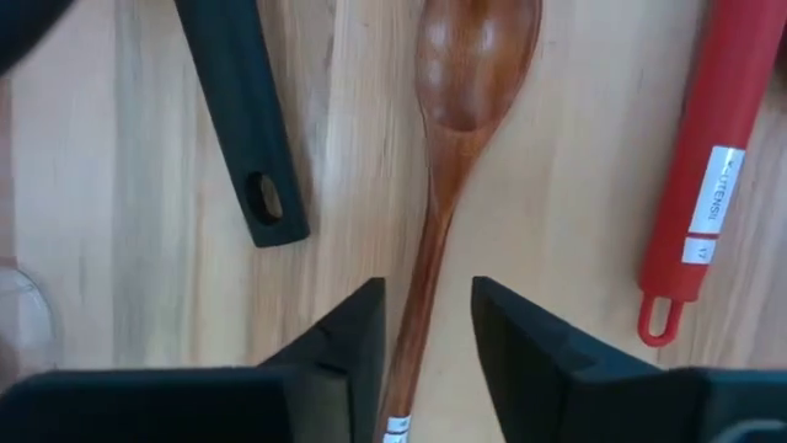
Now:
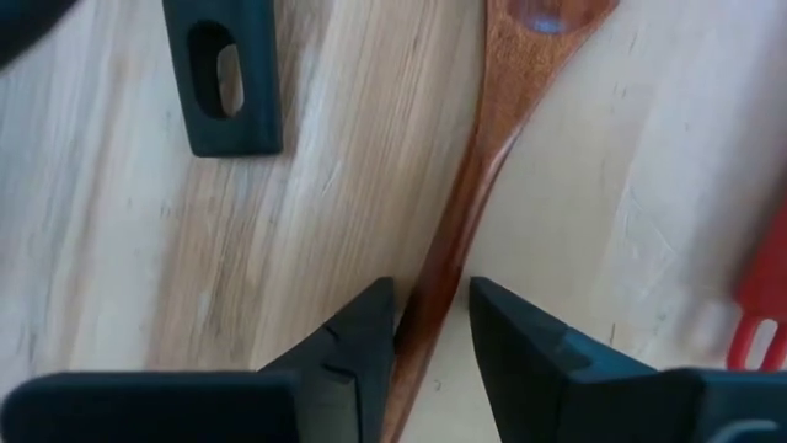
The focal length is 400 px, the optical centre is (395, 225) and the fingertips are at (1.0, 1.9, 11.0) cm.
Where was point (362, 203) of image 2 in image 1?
[367, 260]
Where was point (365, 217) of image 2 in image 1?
[371, 266]
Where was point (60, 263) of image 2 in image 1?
[182, 324]
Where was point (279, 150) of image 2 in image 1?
[307, 237]
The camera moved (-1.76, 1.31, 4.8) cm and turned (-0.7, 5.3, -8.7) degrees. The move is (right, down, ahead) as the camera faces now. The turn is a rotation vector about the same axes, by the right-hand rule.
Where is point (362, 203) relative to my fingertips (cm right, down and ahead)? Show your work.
Same point in image 1: (367, 260)
Lens distortion: small
Corrected for the turn = (367, 260) rotated by (0.7, -5.3, 8.7) degrees = (325, 248)
Parallax in y = 248 - 203 = 45 px
Pixels from centre = 248 - 225 = 23 px
Depth = (focal length * move down - pixels from centre * move ahead) / parallax = (400 * 1.31 - 23 * 4.8) / 45 = (524 - 110.4) / 45 = 413.6 / 45 = 9.2 cm
Right of the camera = (x - centre x) * depth / focal length = (362 - 395) * 9.2 / 400 = -0.8 cm
Down from the camera = (y - centre y) * depth / focal length = (203 - 225) * 9.2 / 400 = -0.5 cm
Offset = (right, down, depth) - fingertips = (-0.8, -0.5, 9.2) - (1.0, 1.9, 11.0) = (-1.8, -2.4, -1.8) cm
Is that point where the fingertips would close? no
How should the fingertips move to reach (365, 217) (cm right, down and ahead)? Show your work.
Same point in image 1: (371, 266)
Lens distortion: small
Corrected for the turn = (371, 266) rotated by (0.7, -5.3, 8.7) degrees = (328, 255)
Parallax in y = 255 - 217 = 38 px
Pixels from centre = 255 - 225 = 30 px
Depth = (focal length * move down - pixels from centre * move ahead) / parallax = (400 * 1.31 - 30 * 4.8) / 38 = (524 - 144) / 38 = 380 / 38 = 10.0 cm
Right of the camera = (x - centre x) * depth / focal length = (365 - 395) * 10.0 / 400 = -0.8 cm
Down from the camera = (y - centre y) * depth / focal length = (217 - 225) * 10.0 / 400 = -0.2 cm
Offset = (right, down, depth) - fingertips = (-0.8, -0.2, 10.0) - (1.0, 1.9, 11.0) = (-1.8, -2.1, -1.0) cm
Is that point where the fingertips would close? no
